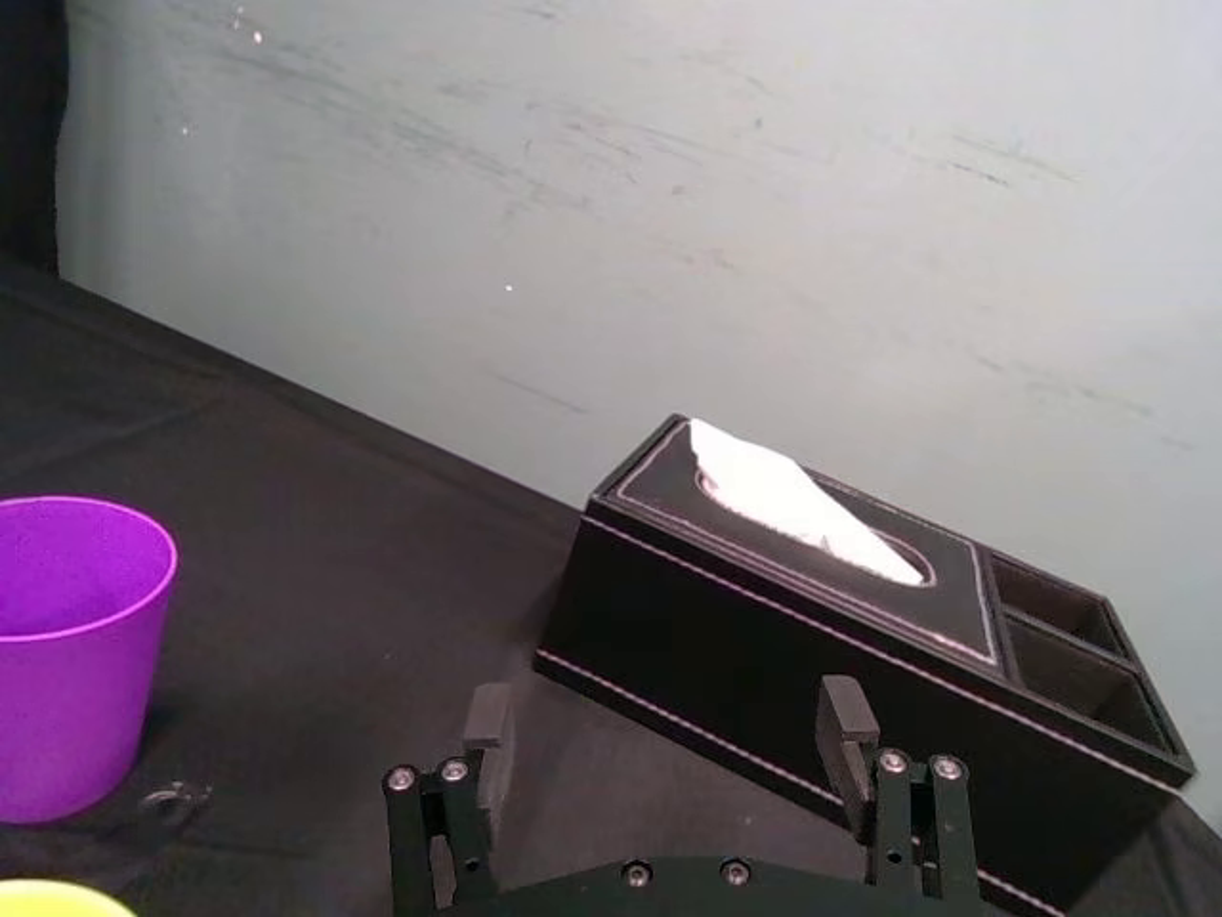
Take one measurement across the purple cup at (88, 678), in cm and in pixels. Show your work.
Real size ≈ 9.3 cm
Endpoints: (88, 499), (88, 805)
Size in pixels = 805 − 499 = 306 px
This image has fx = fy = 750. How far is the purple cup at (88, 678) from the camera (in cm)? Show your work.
Depth = focal length × real size / size in pixels = 750 × 9.3 / 306 = 22.8 cm
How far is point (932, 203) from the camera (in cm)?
58.0
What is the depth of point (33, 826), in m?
0.220
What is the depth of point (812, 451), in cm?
67.7
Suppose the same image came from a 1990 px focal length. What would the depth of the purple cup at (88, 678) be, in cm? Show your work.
Depth = focal length × real size / size in pixels = 1990 × 9.3 / 306 = 60.5 cm
